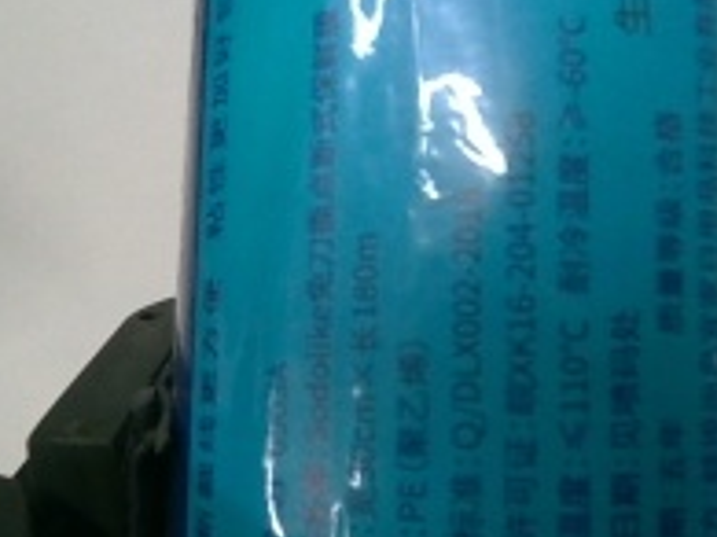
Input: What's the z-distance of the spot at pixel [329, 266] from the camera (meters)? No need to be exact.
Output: ~0.06 meters
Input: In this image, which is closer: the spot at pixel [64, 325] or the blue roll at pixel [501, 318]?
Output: the blue roll at pixel [501, 318]
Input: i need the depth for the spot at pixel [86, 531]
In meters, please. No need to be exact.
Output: ~0.07 meters
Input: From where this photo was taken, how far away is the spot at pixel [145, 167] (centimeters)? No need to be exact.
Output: ~25 centimeters
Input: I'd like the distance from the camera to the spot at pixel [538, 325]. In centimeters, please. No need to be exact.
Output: ~6 centimeters
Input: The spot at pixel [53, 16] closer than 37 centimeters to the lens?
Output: yes
